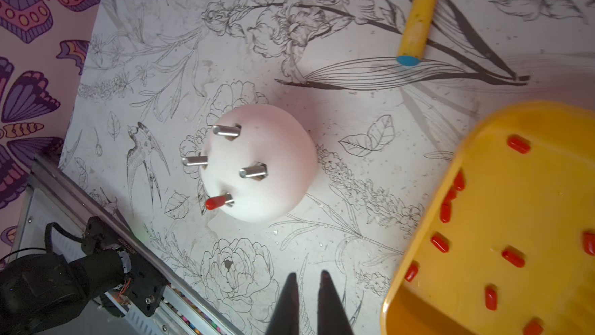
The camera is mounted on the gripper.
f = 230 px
How far apart are the jaw tips and the yellow plastic tray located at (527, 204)? Answer in a sentence.
The gap from the gripper tips to the yellow plastic tray is around 252 millimeters.

